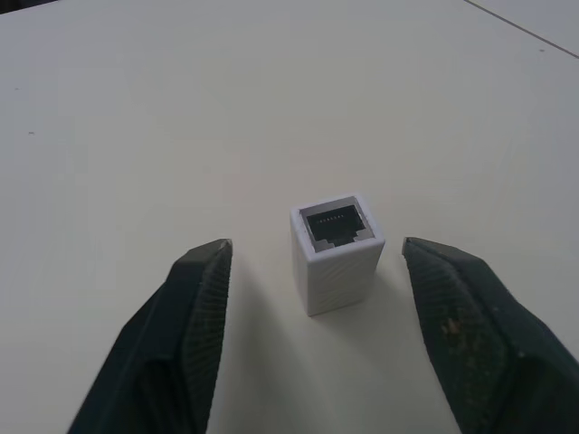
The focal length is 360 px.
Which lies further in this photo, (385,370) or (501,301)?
(385,370)

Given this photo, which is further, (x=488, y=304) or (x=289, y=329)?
(x=289, y=329)

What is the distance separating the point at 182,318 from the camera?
0.203 feet

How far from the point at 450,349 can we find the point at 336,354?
3.3 centimetres

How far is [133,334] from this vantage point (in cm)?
6.3

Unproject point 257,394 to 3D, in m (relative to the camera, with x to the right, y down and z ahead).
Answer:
(-0.008, 0.045, 0.091)

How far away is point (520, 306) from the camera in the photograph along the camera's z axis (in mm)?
64

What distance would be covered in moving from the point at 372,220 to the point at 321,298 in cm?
2.6

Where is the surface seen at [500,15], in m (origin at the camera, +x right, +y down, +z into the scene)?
(0.136, -0.131, 0.227)

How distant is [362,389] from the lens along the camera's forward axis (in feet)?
0.30

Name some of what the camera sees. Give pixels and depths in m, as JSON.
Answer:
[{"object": "white coupler", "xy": [336, 261], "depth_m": 0.086}]

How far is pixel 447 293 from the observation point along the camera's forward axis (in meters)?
0.07

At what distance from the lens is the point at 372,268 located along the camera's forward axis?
0.09 meters

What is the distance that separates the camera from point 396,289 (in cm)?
10.7

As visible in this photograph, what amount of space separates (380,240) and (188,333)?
0.05 meters

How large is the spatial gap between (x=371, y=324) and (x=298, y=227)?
0.04m

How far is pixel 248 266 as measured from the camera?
0.11 meters
